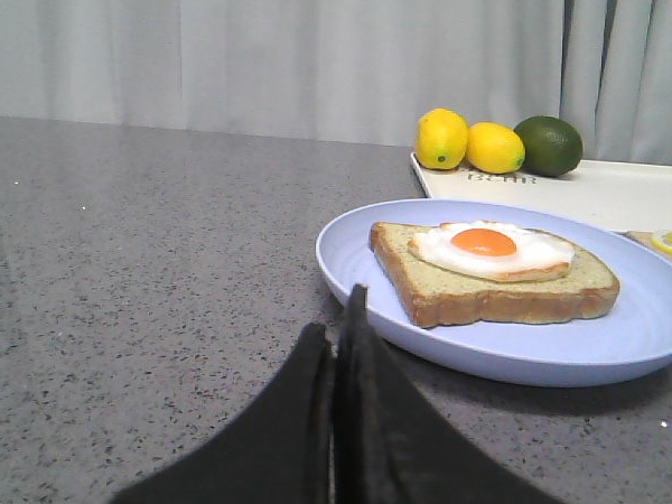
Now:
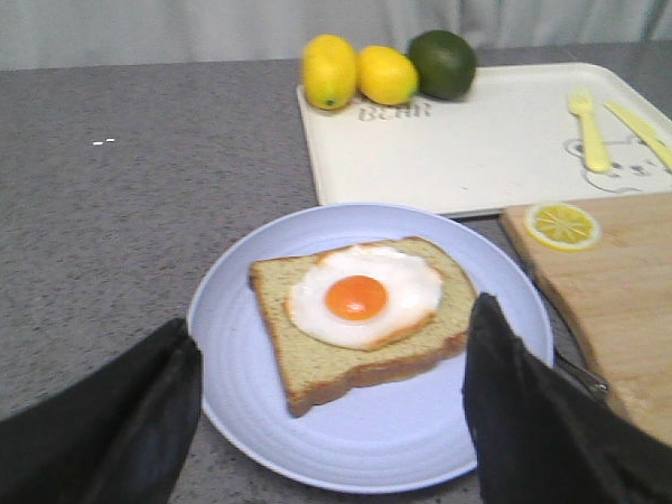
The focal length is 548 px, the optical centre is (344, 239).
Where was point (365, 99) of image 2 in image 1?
[473, 168]
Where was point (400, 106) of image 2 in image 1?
[507, 176]
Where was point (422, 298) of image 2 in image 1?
[554, 252]
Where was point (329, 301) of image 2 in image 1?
[456, 242]
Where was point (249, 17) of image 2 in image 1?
[371, 106]
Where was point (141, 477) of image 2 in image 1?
on the gripper
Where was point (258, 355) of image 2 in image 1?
[378, 290]
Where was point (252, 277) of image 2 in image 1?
[376, 231]
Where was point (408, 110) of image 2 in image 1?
[514, 179]
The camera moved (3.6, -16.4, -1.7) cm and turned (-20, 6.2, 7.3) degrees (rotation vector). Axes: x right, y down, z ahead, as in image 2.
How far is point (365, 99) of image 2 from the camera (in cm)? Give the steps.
In image 1: (473, 168)
Lens distortion: small
With the camera's turn undone = (473, 168) rotated by (20, -6.2, -7.3) degrees = (399, -55)
Shift in y = -55 - 99 = -154 px
Pixels from centre = -55 - 239 = -294 px
Depth = (focal length * move down - pixels from centre * move ahead) / shift = (548 * (-16.4) - (-294) * (-1.7)) / (-154) = (-8987.2 - 499.8) / (-154) = -9487 / (-154) = 61.6 cm
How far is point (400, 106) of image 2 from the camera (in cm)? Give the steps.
In image 1: (507, 176)
Lens distortion: small
With the camera's turn undone = (507, 176) rotated by (20, -6.2, -7.3) degrees = (436, -49)
Shift in y = -49 - 106 = -155 px
Pixels from centre = -49 - 239 = -288 px
Depth = (focal length * move down - pixels from centre * move ahead) / shift = (548 * (-16.4) - (-288) * (-1.7)) / (-155) = (-8987.2 - 489.6) / (-155) = -9476.8 / (-155) = 61.1 cm
